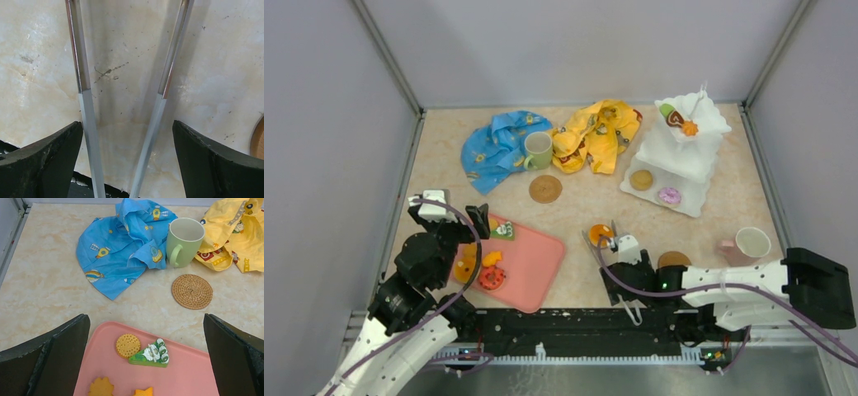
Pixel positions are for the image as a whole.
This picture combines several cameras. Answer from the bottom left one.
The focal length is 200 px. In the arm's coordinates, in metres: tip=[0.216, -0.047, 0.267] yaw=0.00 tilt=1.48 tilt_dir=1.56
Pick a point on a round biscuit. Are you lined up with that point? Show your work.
Round biscuit: pixel (128, 345)
Spot straight below the gripper: (136, 385)
Error right in the image ≈ -0.017 m
Error up in the image ≈ 0.069 m
Image right, in the arm's axes = (cos(yaw), sin(yaw)) = (cos(0.00), sin(0.00)) = (1.000, 0.000)
Image up, in the arm's axes = (-sin(yaw), cos(yaw)) = (0.000, 1.000)
Move = error right × image right + error up × image up = -0.017 × (1.000, 0.000) + 0.069 × (0.000, 1.000) = (-0.017, 0.069) m
Target = tip + move = (0.216, -0.047) + (-0.017, 0.069) = (0.199, 0.022) m
Length of the move = √((-0.017)² + 0.069²) = 0.071 m
Lined up (within 0.02 m)? 0.071 ≥ 0.02, so no
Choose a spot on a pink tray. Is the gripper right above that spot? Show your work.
Pink tray: pixel (187, 377)
Spot straight below the gripper: (136, 385)
Error right in the image ≈ 0.096 m
Error up in the image ≈ 0.014 m
Image right, in the arm's axes = (cos(yaw), sin(yaw)) = (cos(0.00), sin(0.00)) = (1.000, 0.000)
Image up, in the arm's axes = (-sin(yaw), cos(yaw)) = (0.000, 1.000)
Move = error right × image right + error up × image up = 0.096 × (1.000, 0.000) + 0.014 × (0.000, 1.000) = (0.096, 0.014) m
Target = tip + move = (0.216, -0.047) + (0.096, 0.014) = (0.312, -0.033) m
Length of the move = √(0.096² + 0.014²) = 0.097 m
Lined up (within 0.02 m)? 0.097 ≥ 0.02, so no
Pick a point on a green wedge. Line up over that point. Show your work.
Green wedge: pixel (150, 356)
Spot straight below the gripper: (136, 385)
Error right in the image ≈ 0.024 m
Error up in the image ≈ 0.041 m
Image right, in the arm's axes = (cos(yaw), sin(yaw)) = (cos(0.00), sin(0.00)) = (1.000, 0.000)
Image up, in the arm's axes = (-sin(yaw), cos(yaw)) = (0.000, 1.000)
Move = error right × image right + error up × image up = 0.024 × (1.000, 0.000) + 0.041 × (0.000, 1.000) = (0.024, 0.041) m
Target = tip + move = (0.216, -0.047) + (0.024, 0.041) = (0.240, -0.006) m
Length of the move = √(0.024² + 0.041²) = 0.048 m
Lined up already (within 0.02 m)? 0.048 ≥ 0.02, so no
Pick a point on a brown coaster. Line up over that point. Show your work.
Brown coaster: pixel (191, 291)
Spot straight below the gripper: (136, 385)
Error right in the image ≈ 0.127 m
Error up in the image ≈ 0.205 m
Image right, in the arm's axes = (cos(yaw), sin(yaw)) = (cos(0.00), sin(0.00)) = (1.000, 0.000)
Image up, in the arm's axes = (-sin(yaw), cos(yaw)) = (0.000, 1.000)
Move = error right × image right + error up × image up = 0.127 × (1.000, 0.000) + 0.205 × (0.000, 1.000) = (0.127, 0.205) m
Target = tip + move = (0.216, -0.047) + (0.127, 0.205) = (0.343, 0.158) m
Length of the move = √(0.127² + 0.205²) = 0.241 m
Lined up already (within 0.02 m)? 0.241 ≥ 0.02, so no
